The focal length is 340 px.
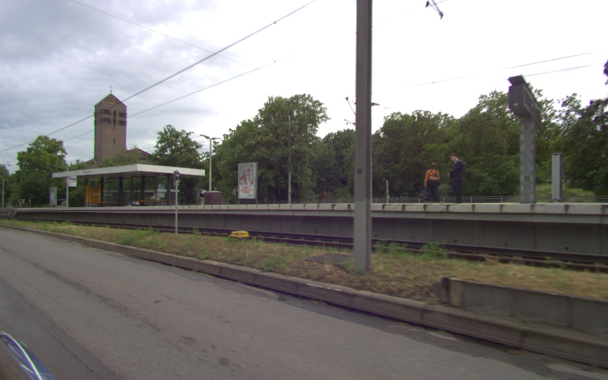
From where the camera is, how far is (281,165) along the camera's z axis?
161 ft

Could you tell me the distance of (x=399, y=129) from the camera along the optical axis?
181 feet

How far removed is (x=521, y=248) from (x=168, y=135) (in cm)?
6664

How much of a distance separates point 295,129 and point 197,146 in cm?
3301

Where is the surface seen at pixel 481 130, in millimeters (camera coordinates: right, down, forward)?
(24704, -8078, 47710)

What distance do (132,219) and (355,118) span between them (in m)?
20.0

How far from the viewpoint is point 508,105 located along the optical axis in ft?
29.0

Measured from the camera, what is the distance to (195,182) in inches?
2417

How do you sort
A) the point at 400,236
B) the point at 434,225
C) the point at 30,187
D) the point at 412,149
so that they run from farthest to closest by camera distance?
1. the point at 30,187
2. the point at 412,149
3. the point at 400,236
4. the point at 434,225

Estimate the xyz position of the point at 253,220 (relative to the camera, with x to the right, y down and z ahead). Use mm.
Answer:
(-2179, 1267, 14393)

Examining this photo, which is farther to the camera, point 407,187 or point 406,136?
point 406,136

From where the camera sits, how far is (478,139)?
162 ft

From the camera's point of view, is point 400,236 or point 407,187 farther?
point 407,187

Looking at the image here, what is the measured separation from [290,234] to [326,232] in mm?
1786

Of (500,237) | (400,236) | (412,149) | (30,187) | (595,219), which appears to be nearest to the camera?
(595,219)

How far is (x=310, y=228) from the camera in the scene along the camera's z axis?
12.4 meters

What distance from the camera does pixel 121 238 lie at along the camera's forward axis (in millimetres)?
10644

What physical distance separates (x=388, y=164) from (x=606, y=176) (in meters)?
32.1

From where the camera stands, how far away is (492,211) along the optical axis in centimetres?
815

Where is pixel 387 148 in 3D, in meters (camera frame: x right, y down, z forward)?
(13.94, -6.66, 56.62)

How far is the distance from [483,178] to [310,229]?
4137 centimetres

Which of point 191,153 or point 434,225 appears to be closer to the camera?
point 434,225

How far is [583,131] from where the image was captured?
26.1 meters
